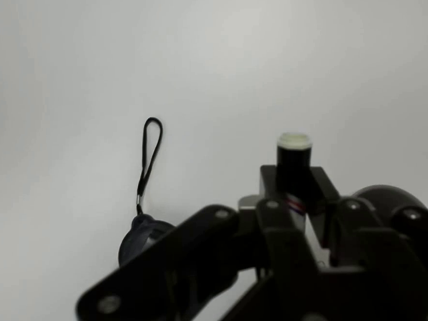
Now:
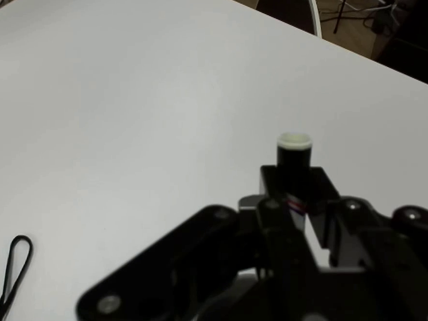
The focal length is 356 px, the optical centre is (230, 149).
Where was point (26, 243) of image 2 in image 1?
[157, 125]
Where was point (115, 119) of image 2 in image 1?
[229, 11]
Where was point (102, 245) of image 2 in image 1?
[220, 135]
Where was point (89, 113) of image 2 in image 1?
[204, 1]
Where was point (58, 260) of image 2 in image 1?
[184, 144]
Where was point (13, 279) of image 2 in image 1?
[149, 155]
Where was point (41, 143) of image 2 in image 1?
[162, 30]
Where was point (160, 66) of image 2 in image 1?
out of view
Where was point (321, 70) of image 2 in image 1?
out of view
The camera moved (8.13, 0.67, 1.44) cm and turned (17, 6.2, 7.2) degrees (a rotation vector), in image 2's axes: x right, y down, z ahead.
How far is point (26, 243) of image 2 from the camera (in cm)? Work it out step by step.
Match in image 1: (157, 125)
Lens distortion: small
Without the rotation = (157, 125) rotated by (-17, -6.2, -7.2) degrees = (117, 245)
Parallax in x = 117 − 26 = 91 px
Pixels from centre = 117 − 230 = -113 px
Depth = (focal length × move right − pixels from centre × move ahead) ÷ parallax = (356 × 8.13 − (-113) × 1.44) ÷ 91 = (2894.28 − (-162.72)) ÷ 91 = 3057 ÷ 91 = 33.6 cm
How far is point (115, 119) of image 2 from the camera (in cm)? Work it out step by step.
Match in image 1: (229, 11)
Lens distortion: small
Without the rotation = (229, 11) rotated by (-17, -6.2, -7.2) degrees = (182, 126)
Parallax in x = 182 − 115 = 67 px
Pixels from centre = 182 − 230 = -48 px
Depth = (focal length × move right − pixels from centre × move ahead) ÷ parallax = (356 × 8.13 − (-48) × 1.44) ÷ 67 = (2894.28 − (-69.12)) ÷ 67 = 2963.4 ÷ 67 = 44.2 cm
